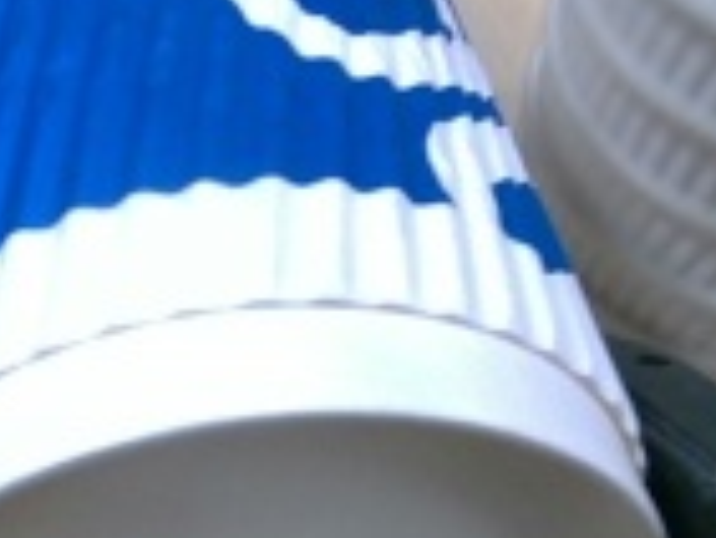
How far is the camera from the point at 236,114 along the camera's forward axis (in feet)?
0.210

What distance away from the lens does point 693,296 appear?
0.556ft

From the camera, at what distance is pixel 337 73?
69 millimetres

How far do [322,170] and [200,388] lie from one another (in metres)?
0.016

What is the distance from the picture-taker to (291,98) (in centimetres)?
6.6

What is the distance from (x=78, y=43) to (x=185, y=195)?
0.014m

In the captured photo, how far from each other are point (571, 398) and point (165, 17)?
3.3 cm

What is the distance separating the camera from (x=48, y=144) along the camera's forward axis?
62mm

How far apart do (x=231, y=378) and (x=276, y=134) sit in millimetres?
17

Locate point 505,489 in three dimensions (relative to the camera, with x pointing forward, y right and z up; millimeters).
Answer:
(64, 8, -12)

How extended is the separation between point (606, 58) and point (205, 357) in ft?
0.368

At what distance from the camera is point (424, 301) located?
60mm

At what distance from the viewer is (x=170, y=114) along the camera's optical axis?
63 millimetres

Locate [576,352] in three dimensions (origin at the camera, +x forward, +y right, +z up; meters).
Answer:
(0.068, 0.012, -0.005)

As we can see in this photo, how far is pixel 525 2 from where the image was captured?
247mm

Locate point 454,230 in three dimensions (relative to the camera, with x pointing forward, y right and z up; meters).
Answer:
(0.065, 0.005, 0.002)

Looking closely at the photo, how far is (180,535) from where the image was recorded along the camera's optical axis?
2.40 inches
